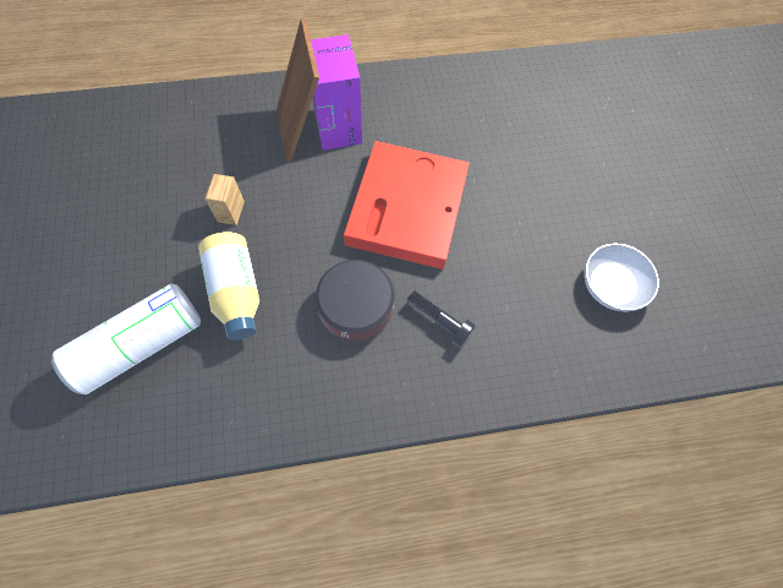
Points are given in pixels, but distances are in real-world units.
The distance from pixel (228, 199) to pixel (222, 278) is 10.0 cm.
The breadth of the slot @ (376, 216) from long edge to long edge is 1.6 cm.
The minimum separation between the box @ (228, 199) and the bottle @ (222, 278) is 3.6 cm.
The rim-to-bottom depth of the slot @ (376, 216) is 1.3 cm.
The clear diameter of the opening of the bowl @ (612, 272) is 7.8 cm.
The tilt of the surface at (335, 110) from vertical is 0°.
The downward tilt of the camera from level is 68°.
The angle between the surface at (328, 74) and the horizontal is 0°.
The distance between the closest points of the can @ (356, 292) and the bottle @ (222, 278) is 6.1 cm.
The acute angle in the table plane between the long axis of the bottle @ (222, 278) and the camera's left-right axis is 73°.
